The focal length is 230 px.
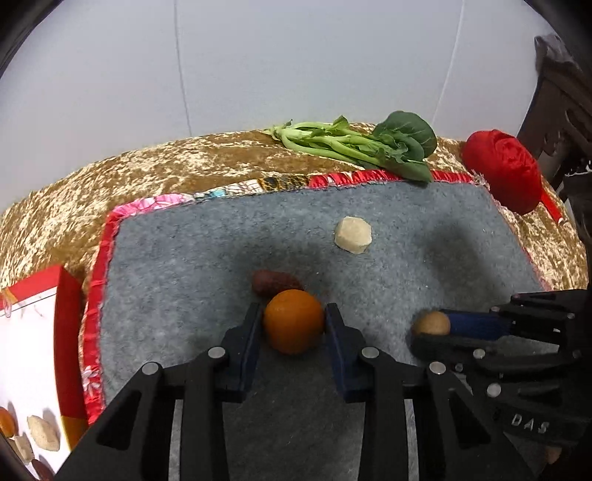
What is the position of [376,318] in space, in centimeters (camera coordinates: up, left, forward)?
(-4.5, -5.5, 13.8)

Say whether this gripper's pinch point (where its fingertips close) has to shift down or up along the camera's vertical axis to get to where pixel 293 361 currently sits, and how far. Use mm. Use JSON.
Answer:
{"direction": "down", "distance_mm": 28}

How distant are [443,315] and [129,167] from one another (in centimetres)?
33.3

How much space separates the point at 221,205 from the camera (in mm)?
169

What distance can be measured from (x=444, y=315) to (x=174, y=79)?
0.342 metres

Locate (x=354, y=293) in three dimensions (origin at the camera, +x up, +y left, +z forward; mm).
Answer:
(-29, -40, 147)

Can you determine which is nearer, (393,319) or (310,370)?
(310,370)

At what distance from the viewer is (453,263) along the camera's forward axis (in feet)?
0.540

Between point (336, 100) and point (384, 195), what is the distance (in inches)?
6.64

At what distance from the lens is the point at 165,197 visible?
0.166 metres

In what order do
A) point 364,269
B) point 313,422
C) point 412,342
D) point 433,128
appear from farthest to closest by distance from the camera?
point 433,128, point 364,269, point 412,342, point 313,422

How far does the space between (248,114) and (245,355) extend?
27.4cm

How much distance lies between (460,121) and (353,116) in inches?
9.71

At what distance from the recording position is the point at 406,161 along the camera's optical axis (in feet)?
0.661

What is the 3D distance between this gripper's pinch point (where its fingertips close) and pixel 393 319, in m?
0.068

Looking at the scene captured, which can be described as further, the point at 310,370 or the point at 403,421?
the point at 310,370

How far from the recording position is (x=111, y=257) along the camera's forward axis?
132 mm

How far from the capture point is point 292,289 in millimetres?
134

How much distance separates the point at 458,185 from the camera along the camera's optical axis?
0.698ft

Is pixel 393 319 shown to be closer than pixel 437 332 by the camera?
No

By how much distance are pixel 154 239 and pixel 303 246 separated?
111mm

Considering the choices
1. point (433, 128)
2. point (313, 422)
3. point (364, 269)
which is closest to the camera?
point (313, 422)

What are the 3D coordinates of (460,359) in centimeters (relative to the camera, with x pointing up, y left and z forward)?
(-5.8, -8.9, 8.7)

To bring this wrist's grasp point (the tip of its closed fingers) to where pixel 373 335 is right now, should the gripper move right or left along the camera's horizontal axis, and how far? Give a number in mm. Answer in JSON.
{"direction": "right", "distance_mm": 51}

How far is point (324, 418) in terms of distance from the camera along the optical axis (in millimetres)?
100

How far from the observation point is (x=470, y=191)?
0.212 m

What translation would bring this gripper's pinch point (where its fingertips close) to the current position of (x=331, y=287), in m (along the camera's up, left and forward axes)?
(0.010, -0.025, 0.017)
